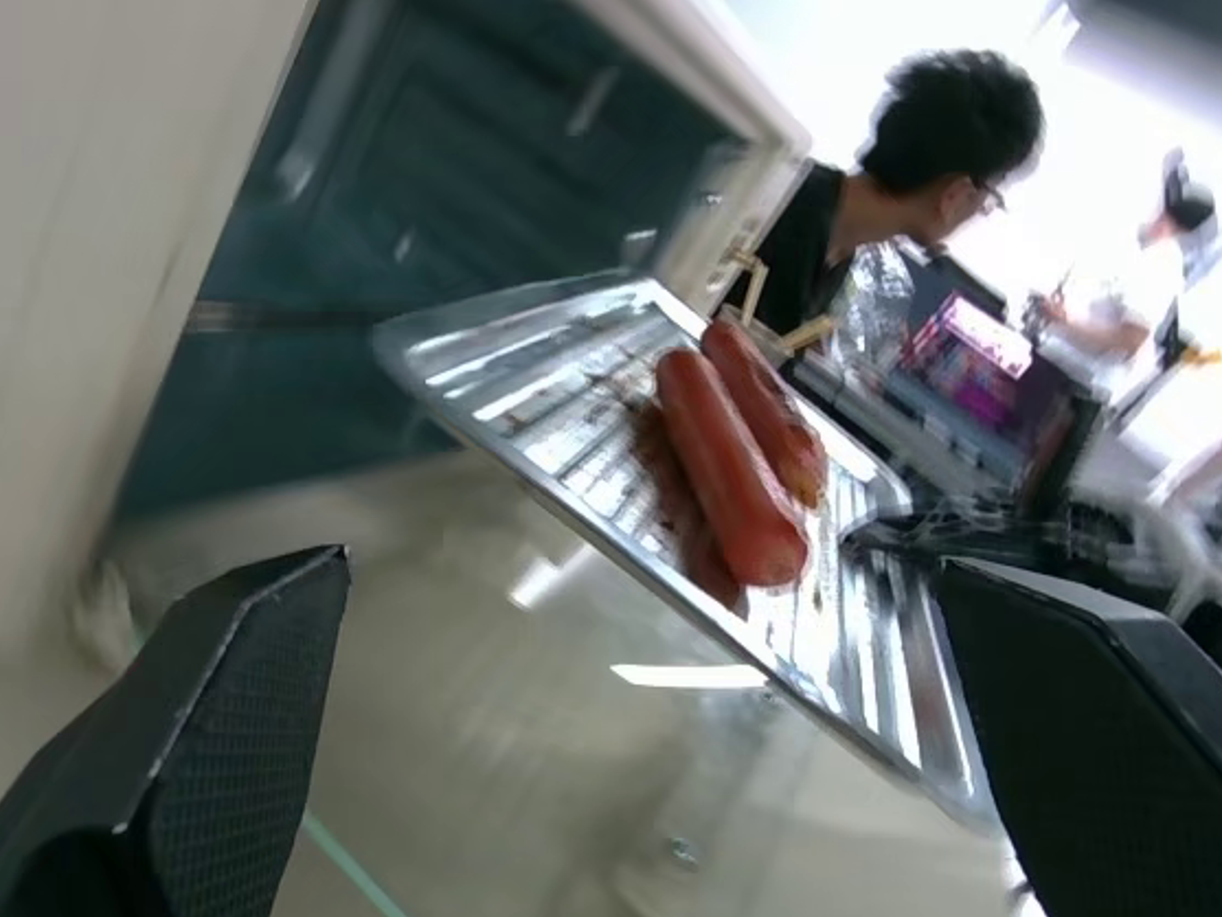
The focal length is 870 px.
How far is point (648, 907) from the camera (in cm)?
24.3
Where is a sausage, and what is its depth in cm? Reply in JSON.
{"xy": [751, 516], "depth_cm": 22.8}
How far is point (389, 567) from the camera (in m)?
0.29
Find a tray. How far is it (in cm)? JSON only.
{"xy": [536, 374], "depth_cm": 26.8}
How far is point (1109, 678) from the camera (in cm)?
7.1
